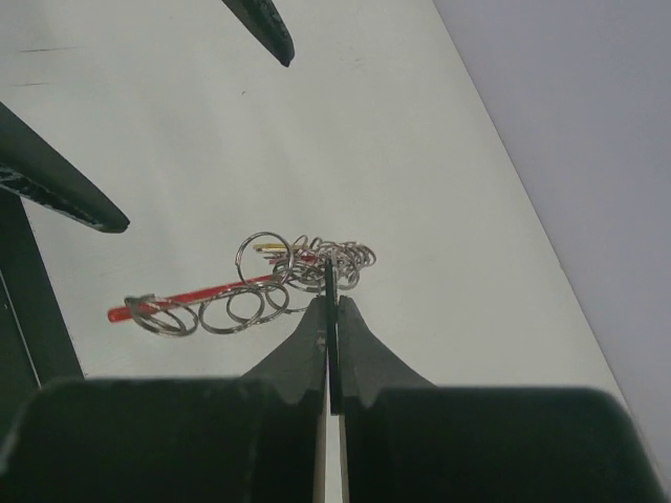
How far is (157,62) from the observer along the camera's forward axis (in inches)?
19.70

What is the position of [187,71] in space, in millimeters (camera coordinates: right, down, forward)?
(-189, -234, 513)

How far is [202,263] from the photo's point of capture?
1.508ft

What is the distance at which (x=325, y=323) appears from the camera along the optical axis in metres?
0.114

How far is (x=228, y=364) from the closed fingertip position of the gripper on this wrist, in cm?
33.1

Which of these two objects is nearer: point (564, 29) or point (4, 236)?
point (4, 236)

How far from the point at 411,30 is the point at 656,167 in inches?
17.08

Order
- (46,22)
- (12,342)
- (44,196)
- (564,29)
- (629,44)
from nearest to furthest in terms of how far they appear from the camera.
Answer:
(44,196) < (12,342) < (46,22) < (629,44) < (564,29)

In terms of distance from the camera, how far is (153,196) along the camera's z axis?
0.457m

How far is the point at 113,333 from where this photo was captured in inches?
16.04

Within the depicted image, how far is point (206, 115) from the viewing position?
0.507m

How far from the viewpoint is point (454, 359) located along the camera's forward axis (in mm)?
561

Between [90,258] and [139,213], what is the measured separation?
0.068 m

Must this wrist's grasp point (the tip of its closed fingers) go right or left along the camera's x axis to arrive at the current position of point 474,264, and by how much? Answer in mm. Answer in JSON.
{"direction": "right", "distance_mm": 210}

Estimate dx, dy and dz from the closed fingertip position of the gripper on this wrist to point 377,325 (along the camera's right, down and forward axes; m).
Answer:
(0.054, 0.071, 0.379)

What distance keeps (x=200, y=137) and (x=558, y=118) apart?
52.6cm

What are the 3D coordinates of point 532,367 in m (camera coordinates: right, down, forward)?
(0.295, 0.167, 0.613)

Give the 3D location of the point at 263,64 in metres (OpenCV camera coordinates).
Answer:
(-0.101, -0.266, 0.563)

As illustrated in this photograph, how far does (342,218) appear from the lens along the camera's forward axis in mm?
548

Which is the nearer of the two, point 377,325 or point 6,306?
point 6,306

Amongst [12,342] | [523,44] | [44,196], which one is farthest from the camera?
[523,44]

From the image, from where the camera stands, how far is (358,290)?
0.531 meters

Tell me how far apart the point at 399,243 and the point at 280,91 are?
26.8cm

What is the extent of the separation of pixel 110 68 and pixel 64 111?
7.7cm

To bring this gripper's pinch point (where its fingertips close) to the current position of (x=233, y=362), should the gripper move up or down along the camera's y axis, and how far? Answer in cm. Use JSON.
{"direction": "down", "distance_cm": 9.7}

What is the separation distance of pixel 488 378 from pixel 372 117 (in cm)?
41.6

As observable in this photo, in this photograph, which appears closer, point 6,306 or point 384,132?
point 6,306
